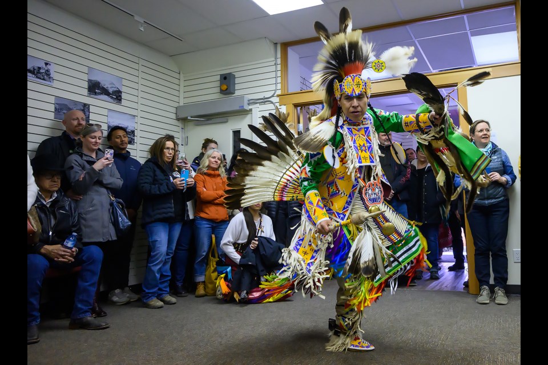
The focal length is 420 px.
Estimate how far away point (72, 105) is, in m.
4.04
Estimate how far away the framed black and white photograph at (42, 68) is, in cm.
385.7
